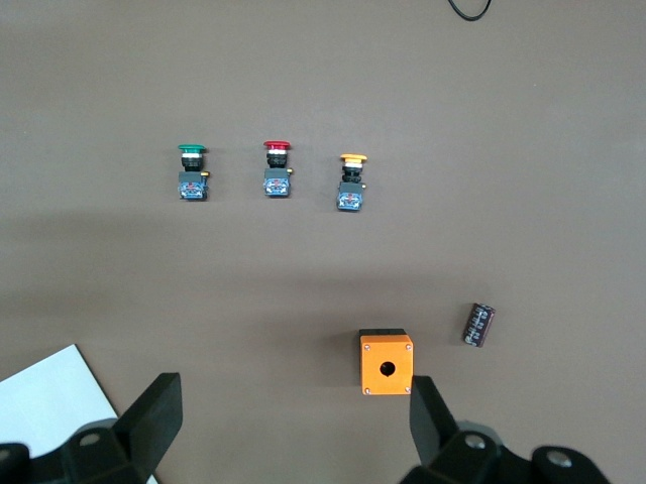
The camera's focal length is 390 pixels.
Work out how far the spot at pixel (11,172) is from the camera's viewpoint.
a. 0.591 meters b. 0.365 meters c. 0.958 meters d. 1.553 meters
a
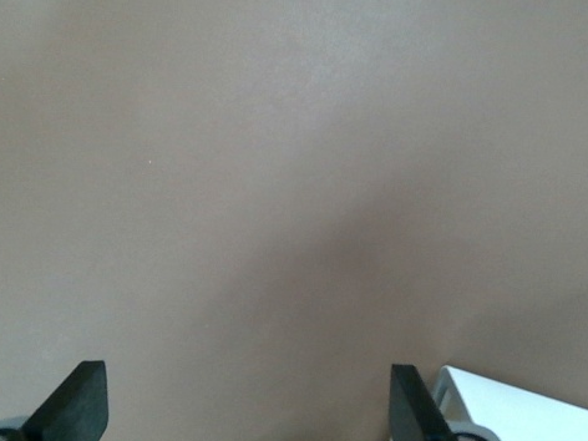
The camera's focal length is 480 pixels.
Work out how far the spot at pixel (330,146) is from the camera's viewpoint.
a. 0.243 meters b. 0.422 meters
b
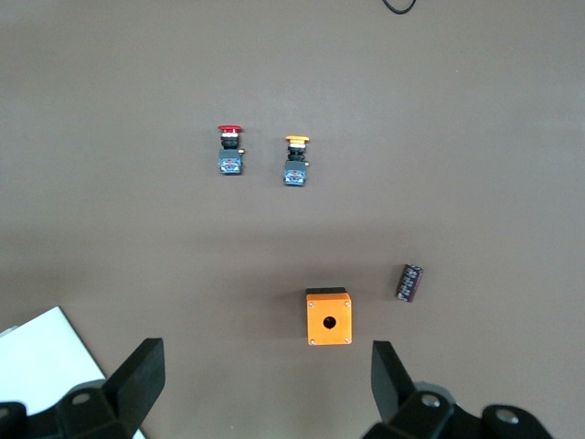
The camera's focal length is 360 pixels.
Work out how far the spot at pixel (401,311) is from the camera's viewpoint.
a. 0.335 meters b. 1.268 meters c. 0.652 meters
c
